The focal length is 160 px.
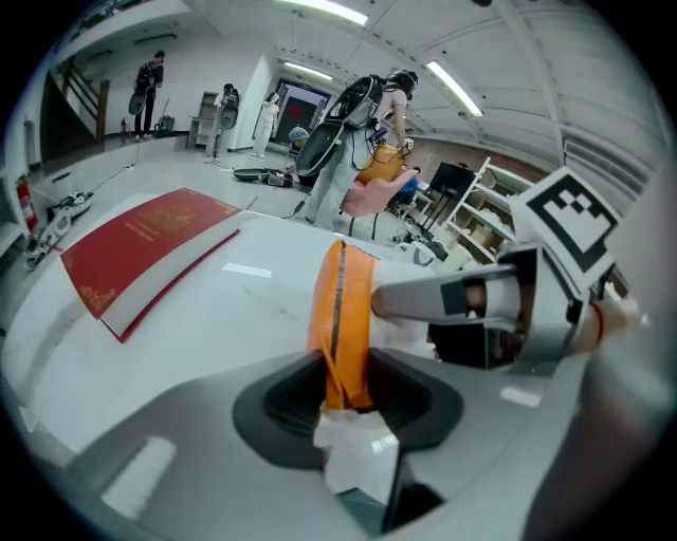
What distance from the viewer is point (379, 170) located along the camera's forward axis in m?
1.13

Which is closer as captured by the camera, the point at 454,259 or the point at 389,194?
the point at 389,194

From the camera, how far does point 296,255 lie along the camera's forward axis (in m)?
0.32

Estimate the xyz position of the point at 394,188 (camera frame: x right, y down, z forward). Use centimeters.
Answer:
(45.2, -71.7, 129.7)

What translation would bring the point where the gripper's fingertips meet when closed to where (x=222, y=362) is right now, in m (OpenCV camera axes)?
(-0.135, 0.046, 0.020)

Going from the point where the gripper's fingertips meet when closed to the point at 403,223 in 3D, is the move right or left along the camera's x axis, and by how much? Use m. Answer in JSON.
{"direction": "right", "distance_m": 1.318}

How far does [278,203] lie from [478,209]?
349.3 centimetres

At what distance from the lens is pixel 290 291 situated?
0.24 m

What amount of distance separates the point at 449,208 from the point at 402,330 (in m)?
3.97

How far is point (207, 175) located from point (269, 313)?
7.279 ft

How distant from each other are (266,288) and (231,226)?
144 millimetres

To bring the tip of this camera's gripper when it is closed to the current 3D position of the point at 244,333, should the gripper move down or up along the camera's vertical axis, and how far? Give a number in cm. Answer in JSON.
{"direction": "down", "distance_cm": 2.4}

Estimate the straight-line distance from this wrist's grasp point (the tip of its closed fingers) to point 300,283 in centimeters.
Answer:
17.6

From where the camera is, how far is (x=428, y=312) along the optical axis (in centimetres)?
8.9

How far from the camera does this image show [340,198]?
1.15 m

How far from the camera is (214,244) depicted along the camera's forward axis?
0.743 ft

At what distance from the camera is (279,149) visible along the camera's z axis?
465.8cm

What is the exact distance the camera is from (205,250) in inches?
8.21

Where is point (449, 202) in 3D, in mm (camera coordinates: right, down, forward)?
(2352, -1485, 3018)

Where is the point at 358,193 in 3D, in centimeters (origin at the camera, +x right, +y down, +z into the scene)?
(11.7, -59.1, 118.1)

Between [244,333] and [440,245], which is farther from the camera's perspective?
[440,245]

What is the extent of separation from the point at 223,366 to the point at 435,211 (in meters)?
4.19

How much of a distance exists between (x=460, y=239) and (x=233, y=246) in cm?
344.0

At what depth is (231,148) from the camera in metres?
2.64

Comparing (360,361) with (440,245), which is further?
(440,245)

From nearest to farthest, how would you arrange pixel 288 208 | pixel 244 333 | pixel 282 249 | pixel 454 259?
pixel 244 333, pixel 282 249, pixel 288 208, pixel 454 259

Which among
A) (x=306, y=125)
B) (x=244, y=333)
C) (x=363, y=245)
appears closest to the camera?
(x=244, y=333)
